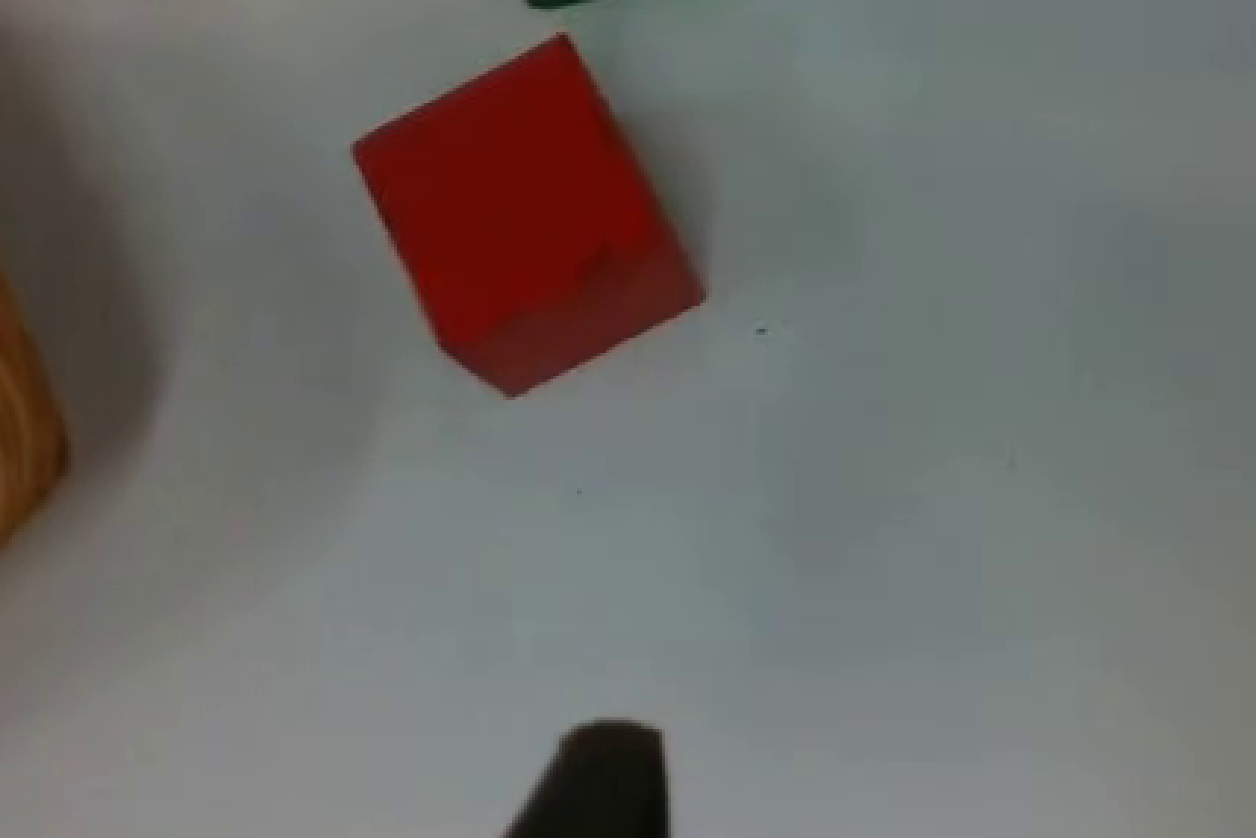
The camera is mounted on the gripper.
(1) What's the minimum gripper opening that fits around the red cube (centimetres)?
Solution: 5.0
